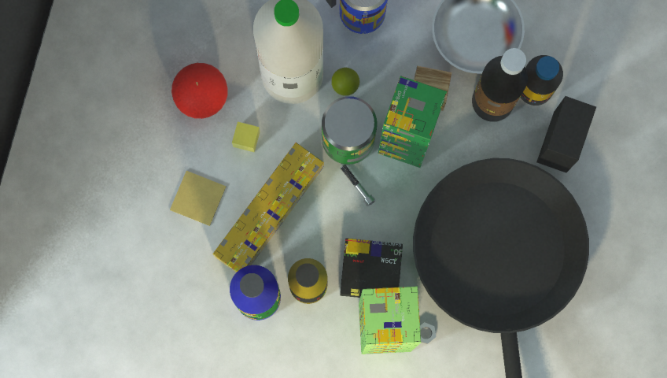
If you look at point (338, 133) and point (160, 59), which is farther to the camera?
point (160, 59)

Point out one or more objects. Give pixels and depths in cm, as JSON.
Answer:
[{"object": "tile", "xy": [197, 198], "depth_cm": 200.0}, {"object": "pan", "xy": [501, 249], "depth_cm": 199.1}]

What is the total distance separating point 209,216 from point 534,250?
1.486 feet

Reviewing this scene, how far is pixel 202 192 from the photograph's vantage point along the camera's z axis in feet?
6.57

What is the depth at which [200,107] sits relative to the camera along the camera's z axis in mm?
1963

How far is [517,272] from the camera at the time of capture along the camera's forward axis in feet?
6.51

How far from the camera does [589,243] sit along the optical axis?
2.00m

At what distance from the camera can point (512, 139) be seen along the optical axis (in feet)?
6.63

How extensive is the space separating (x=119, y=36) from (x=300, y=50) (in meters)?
0.37

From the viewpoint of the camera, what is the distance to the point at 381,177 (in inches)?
79.14

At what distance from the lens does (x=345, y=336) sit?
197.4cm

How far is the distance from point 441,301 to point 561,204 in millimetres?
215

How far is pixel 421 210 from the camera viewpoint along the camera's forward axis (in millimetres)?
1957

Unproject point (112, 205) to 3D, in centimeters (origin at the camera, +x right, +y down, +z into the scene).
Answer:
(-30.7, 2.2, 200.2)

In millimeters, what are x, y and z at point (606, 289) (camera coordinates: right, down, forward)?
(378, 139, 1986)

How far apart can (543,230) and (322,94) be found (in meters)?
0.36
